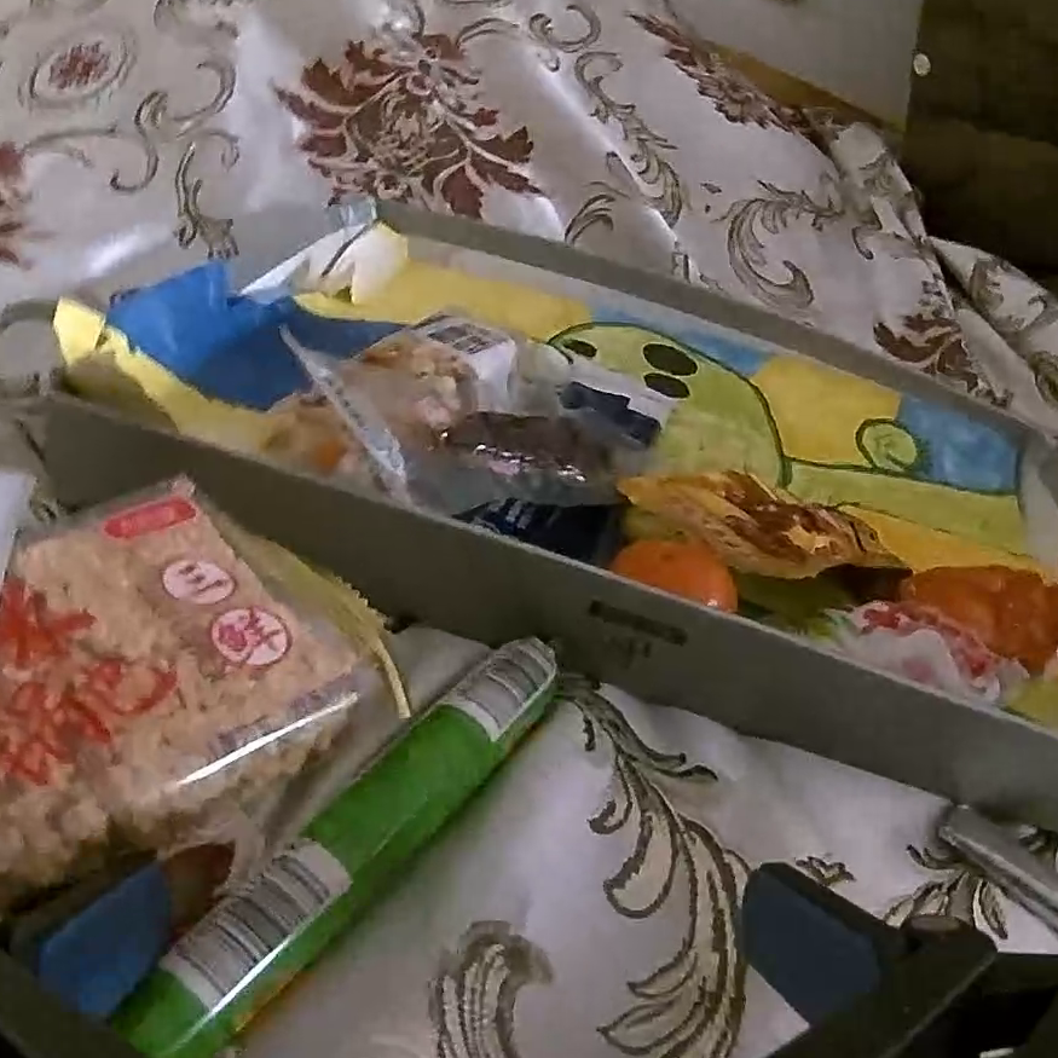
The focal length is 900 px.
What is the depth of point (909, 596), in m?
0.227
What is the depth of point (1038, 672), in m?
0.202
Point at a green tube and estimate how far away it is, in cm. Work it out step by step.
Location: (352, 854)
Edges: (312, 816), (385, 890)
Apparent size = √((385 − 312)² + (890 − 816)²) = 104 px
Actual size ≈ 1.9 cm
Depth = focal length × actual size / apparent size = 900 × 1.9 / 104 = 16.4 cm
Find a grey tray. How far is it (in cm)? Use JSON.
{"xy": [449, 588], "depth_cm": 21.1}
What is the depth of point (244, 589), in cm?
18.1
